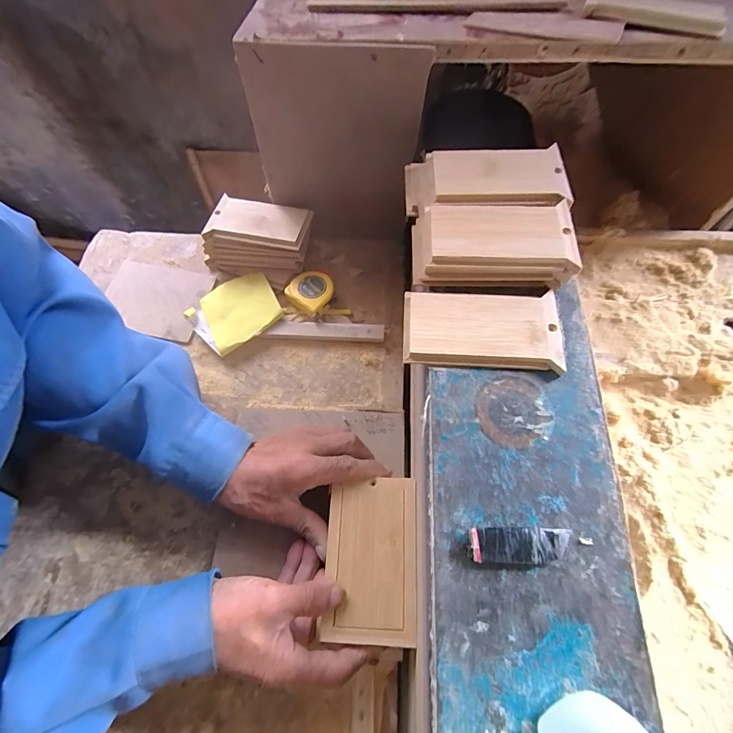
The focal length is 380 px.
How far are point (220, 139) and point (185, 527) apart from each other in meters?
1.132

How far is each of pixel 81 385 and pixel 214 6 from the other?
926mm

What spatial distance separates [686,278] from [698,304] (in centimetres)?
3.8

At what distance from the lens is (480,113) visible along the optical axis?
1.641 feet

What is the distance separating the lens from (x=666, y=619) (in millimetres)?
345

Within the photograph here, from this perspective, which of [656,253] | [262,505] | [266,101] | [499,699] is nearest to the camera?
[499,699]

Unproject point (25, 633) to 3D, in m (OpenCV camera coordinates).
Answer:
(-0.229, 0.180, 0.259)

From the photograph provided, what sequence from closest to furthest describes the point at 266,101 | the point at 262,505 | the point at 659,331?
the point at 262,505 → the point at 266,101 → the point at 659,331

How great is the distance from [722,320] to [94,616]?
2.294 ft

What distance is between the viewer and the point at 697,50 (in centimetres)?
34.9

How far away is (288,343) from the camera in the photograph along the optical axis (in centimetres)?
48.1

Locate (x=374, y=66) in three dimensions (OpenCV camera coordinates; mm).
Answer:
(8, -278, 356)

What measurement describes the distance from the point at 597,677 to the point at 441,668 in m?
0.090

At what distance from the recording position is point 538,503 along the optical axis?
10.22 inches

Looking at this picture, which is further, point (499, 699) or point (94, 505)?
point (94, 505)

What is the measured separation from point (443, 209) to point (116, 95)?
122.8 cm

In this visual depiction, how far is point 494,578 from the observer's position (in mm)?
243

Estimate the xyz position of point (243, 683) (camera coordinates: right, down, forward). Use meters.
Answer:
(-0.109, 0.280, 0.340)

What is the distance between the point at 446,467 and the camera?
0.271 m

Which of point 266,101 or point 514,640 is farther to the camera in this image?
point 266,101

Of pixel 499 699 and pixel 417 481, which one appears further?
pixel 417 481

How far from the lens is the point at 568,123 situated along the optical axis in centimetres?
62.8

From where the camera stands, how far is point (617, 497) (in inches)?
10.29
